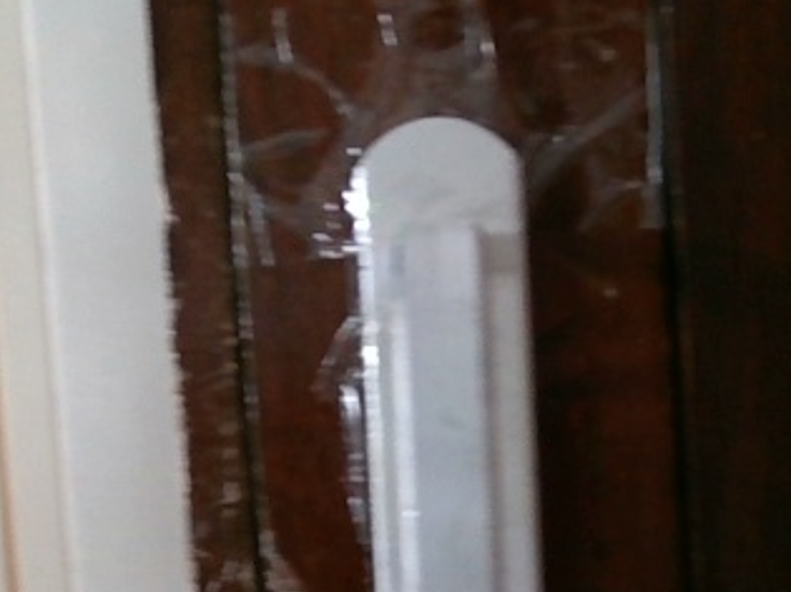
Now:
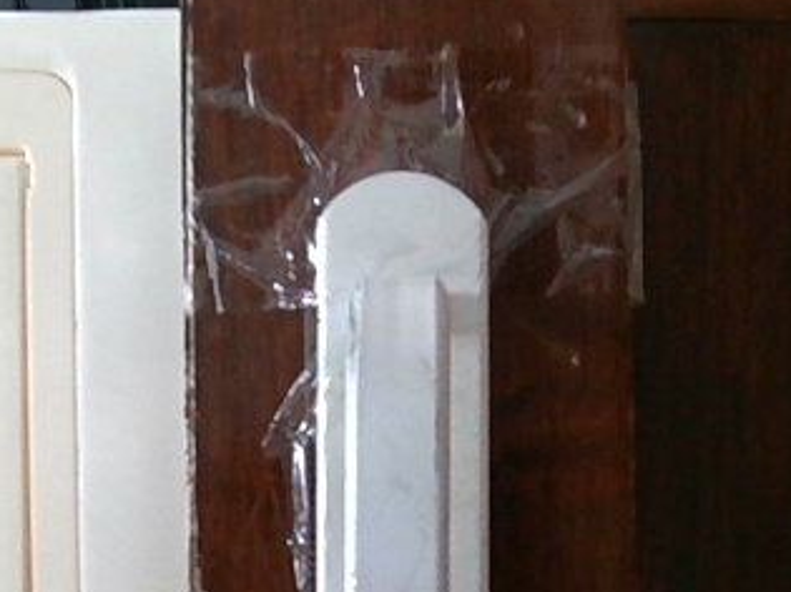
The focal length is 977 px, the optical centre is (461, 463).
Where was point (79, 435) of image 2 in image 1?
[55, 381]
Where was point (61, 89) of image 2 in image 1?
out of view
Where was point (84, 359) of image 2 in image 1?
[55, 292]
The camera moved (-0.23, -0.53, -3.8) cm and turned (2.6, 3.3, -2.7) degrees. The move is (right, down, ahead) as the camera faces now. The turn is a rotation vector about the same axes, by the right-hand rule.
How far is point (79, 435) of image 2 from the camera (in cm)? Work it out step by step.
Match in image 1: (55, 381)
Lens distortion: small
Without the rotation = (55, 381) rotated by (-2.6, -3.3, 2.7) degrees = (-8, 403)
Shift in x = -8 - 79 = -87 px
Pixels from centre = -8 - 461 = -469 px
Depth = (focal length × move right - pixels from centre × move ahead) / shift = (977 × (-0.23) - (-469) × (-3.8)) / (-87) = (-224.71 - 1782.2) / (-87) = -2006.91 / (-87) = 23.1 cm
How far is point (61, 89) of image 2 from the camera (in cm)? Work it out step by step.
Match in image 1: out of view, so can't triangulate
Depth by eye ≈ 23.0 cm
